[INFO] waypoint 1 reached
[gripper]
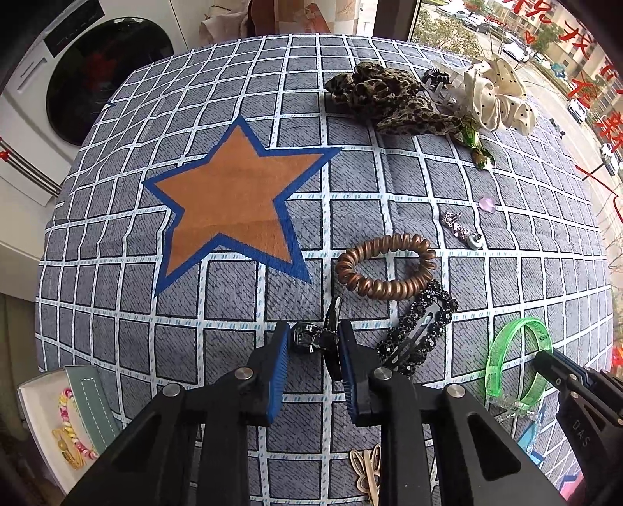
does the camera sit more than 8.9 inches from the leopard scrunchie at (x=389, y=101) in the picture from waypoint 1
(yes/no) No.
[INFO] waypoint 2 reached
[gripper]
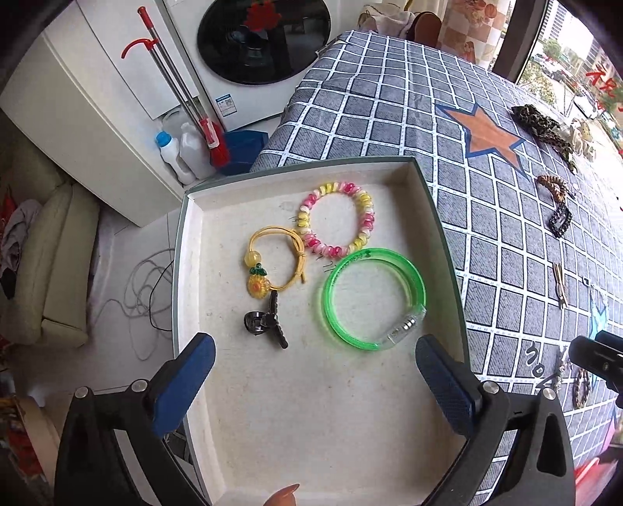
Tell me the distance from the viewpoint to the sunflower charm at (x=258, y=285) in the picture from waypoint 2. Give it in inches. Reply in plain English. The sunflower charm at (x=258, y=285) in the picture from waypoint 2 is at a depth of 7.3 inches.
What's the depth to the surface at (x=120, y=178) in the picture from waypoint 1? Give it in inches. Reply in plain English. The depth at the surface at (x=120, y=178) in the picture from waypoint 1 is 6.4 inches.
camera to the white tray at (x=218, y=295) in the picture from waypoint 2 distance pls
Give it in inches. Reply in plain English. The camera's distance to the white tray at (x=218, y=295) in the picture from waypoint 2 comes out to 7.7 inches.
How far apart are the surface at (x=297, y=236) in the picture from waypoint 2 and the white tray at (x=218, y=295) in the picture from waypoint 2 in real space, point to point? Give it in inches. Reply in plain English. The vector from the surface at (x=297, y=236) in the picture from waypoint 2 to the white tray at (x=218, y=295) in the picture from waypoint 2 has a length of 3.3 inches.
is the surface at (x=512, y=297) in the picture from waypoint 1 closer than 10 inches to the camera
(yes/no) Yes.
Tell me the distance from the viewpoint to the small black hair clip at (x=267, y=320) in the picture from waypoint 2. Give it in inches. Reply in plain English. Looking through the camera, the small black hair clip at (x=267, y=320) in the picture from waypoint 2 is about 7.0 inches away.
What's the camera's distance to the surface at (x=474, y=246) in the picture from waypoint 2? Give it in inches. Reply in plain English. The surface at (x=474, y=246) in the picture from waypoint 2 lies at roughly 7.5 inches from the camera.
